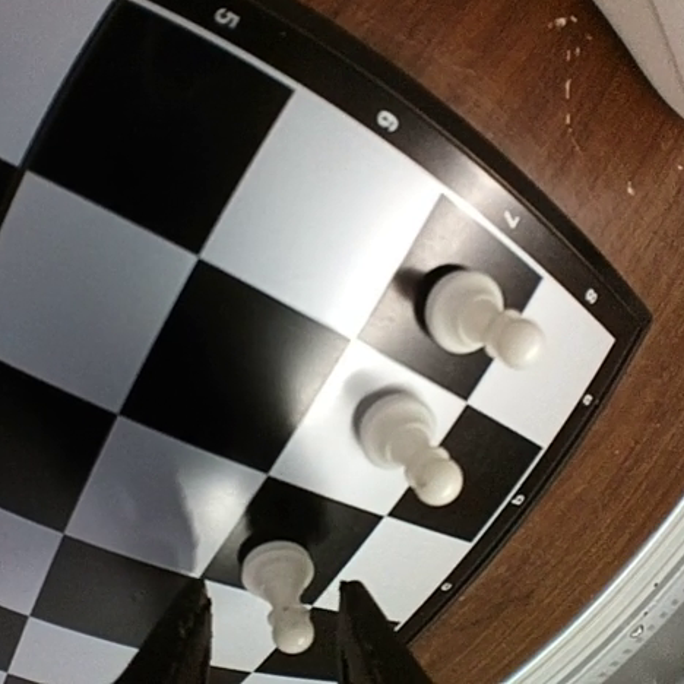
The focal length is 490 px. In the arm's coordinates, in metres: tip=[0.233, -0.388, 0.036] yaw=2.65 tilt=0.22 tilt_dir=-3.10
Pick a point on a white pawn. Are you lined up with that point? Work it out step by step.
White pawn: at (278, 570)
Spot straight below the gripper: (275, 603)
Gap right in the picture ≈ 0.002 m
Gap up in the picture ≈ 0.005 m
Picture right, in the arm's axes = (cos(yaw), sin(yaw)) = (cos(2.65), sin(2.65)) = (-0.882, 0.472)
Picture up, in the arm's axes = (-sin(yaw), cos(yaw)) = (-0.472, -0.882)
Move = gap right × picture right + gap up × picture up = 0.002 × (-0.882, 0.472) + 0.005 × (-0.472, -0.882) = (-0.004, -0.003) m
Goal = tip + move = (0.233, -0.388) + (-0.004, -0.003) = (0.229, -0.391) m
Length of the move = √((-0.004)² + (-0.003)²) = 0.005 m
Lined up (within 0.02 m)? 0.005 < 0.02, so yes
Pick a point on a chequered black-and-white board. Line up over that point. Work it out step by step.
Chequered black-and-white board: at (97, 325)
Spot straight below the gripper: (275, 603)
Gap right in the picture ≈ -0.028 m
Gap up in the picture ≈ 0.059 m
Picture right, in the arm's axes = (cos(yaw), sin(yaw)) = (cos(2.65), sin(2.65)) = (-0.882, 0.472)
Picture up, in the arm's axes = (-sin(yaw), cos(yaw)) = (-0.472, -0.882)
Move = gap right × picture right + gap up × picture up = -0.028 × (-0.882, 0.472) + 0.059 × (-0.472, -0.882) = (-0.003, -0.065) m
Goal = tip + move = (0.233, -0.388) + (-0.003, -0.065) = (0.230, -0.453) m
Length of the move = √((-0.003)² + (-0.065)²) = 0.065 m
Lined up to begin with (within 0.02 m)? 0.065 ≥ 0.02, so no
